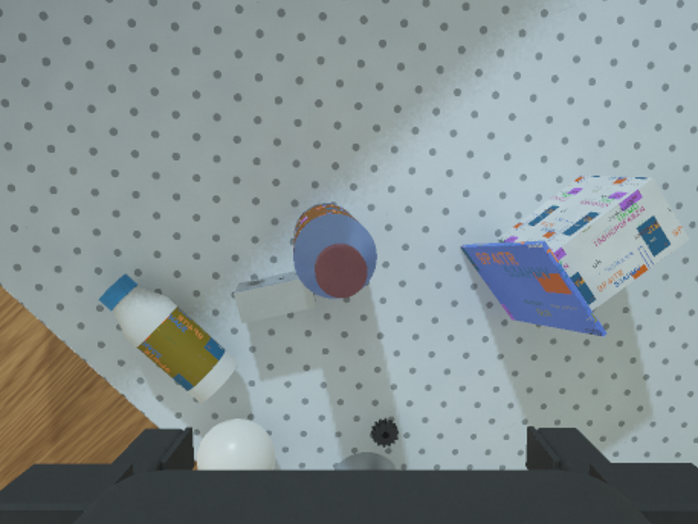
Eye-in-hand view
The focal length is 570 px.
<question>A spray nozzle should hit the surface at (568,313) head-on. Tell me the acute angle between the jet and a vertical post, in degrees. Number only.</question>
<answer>75</answer>
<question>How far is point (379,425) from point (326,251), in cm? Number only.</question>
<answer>25</answer>
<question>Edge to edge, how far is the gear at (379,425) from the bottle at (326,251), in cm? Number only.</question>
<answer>15</answer>
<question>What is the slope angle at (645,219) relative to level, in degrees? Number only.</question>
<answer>0</answer>
